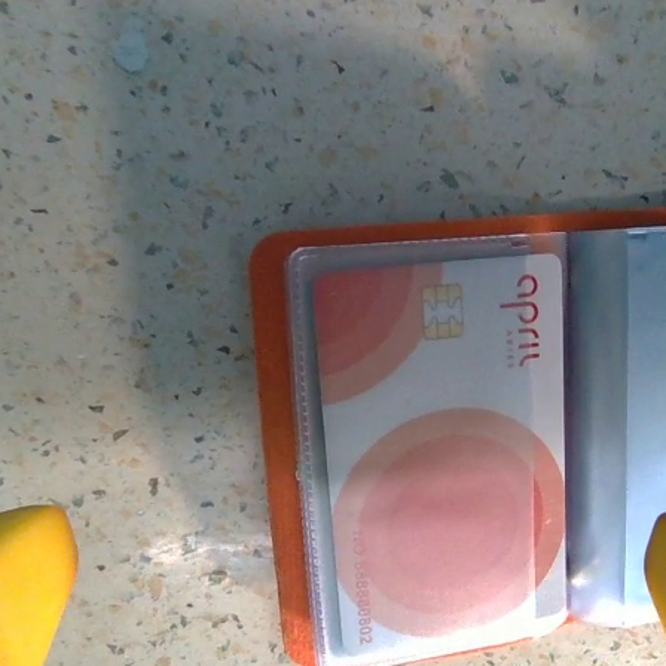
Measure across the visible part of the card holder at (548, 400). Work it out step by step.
True size ~ 9.6 cm
Edge pixels: (536, 216), (564, 620)
Size in pixels = sqrt((564 - 536)**2 + (620 - 216)**2) = 405 px
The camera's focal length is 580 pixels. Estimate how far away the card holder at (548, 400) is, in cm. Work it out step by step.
Depth = focal length * true size / size in pixels = 580 * 9.6 / 405 = 13.7 cm
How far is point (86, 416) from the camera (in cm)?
12.8
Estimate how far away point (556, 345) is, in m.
0.128
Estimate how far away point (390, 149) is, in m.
0.128
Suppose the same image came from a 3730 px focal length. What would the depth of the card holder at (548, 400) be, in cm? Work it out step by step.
Depth = focal length * true size / size in pixels = 3730 * 9.6 / 405 = 88.4 cm
